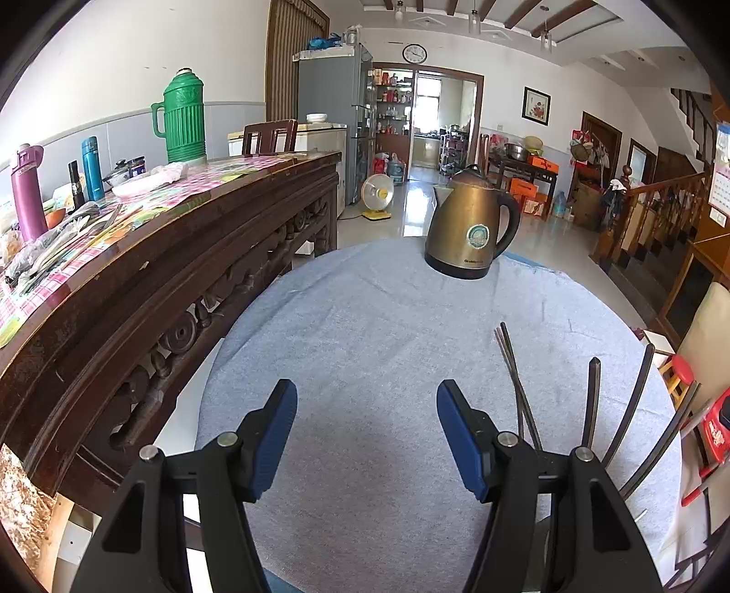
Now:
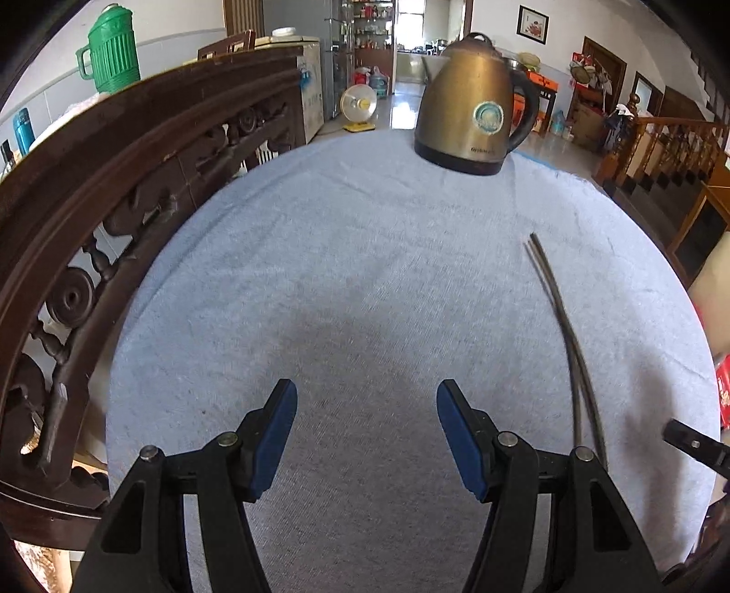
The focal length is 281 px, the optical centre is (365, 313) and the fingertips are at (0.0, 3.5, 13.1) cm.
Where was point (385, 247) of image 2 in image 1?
[402, 333]
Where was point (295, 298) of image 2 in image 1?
[347, 360]
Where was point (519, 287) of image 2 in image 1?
[486, 358]
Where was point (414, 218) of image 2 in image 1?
[421, 314]
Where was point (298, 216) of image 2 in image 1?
[345, 307]
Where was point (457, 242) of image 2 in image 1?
[448, 331]
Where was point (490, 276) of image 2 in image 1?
[467, 352]
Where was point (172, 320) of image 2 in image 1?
[259, 363]
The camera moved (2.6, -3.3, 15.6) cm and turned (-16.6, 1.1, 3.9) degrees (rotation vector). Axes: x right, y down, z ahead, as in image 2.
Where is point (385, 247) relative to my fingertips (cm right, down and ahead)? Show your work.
Same point in image 1: (402, 333)
Lens distortion: too large to triangulate
Depth ≈ 26.4 cm
Right of the camera ≈ 2.0 cm
Down from the camera ≈ -6.3 cm
From the fingertips = (right, down, depth) - fingertips = (2.0, -6.3, 26.4) - (0.0, 3.5, 13.1) = (2.0, -9.8, 13.3) cm
Between the fingers? no
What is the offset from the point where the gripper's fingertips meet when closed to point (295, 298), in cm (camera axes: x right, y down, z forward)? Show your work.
Same point in image 1: (347, 360)
Lens distortion: small
Without the rotation = (347, 360) rotated by (16.6, -1.1, -3.9) degrees = (342, 279)
Parallax in x = 342 - 295 = 47 px
Pixels from centre = 342 - 365 = -23 px
Depth = (focal length × move right - pixels from centre × move ahead) / parallax = (281 × 2.6 - (-23) × 15.6) / 47 = (730.6 - (-358.8)) / 47 = 1089.4 / 47 = 23.2 cm
Right of the camera = (x - centre x) × depth / focal length = (295 - 365) × 23.2 / 281 = -5.8 cm
Down from the camera = (y - centre y) × depth / focal length = (298 - 313) × 23.2 / 281 = -1.2 cm
From the fingertips = (right, down, depth) - fingertips = (-5.8, -1.2, 23.2) - (0.0, 3.5, 13.1) = (-5.8, -4.7, 10.1) cm
Between the fingers? no
